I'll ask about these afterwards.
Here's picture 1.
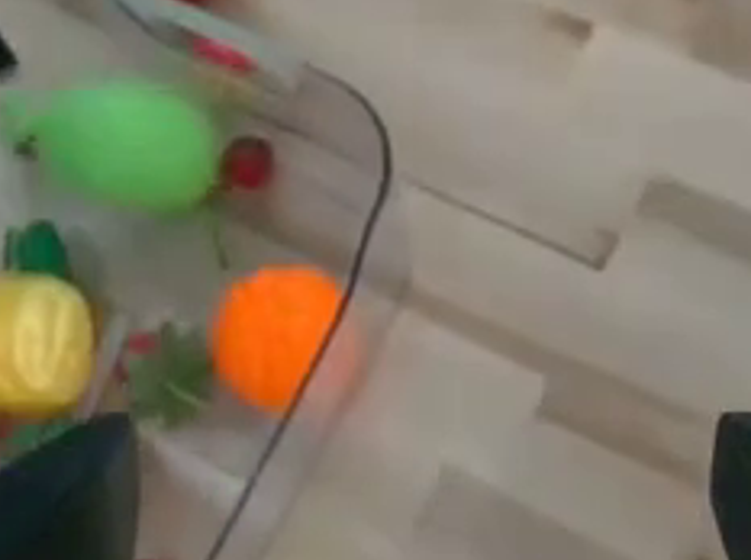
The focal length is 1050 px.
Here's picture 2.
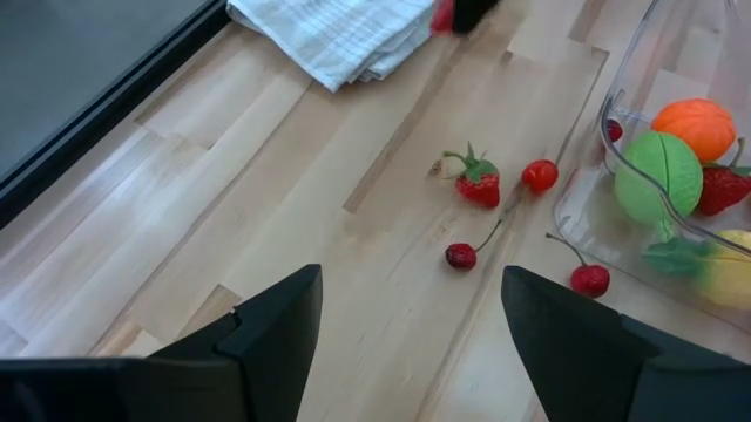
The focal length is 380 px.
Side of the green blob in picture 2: right.
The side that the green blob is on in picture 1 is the left.
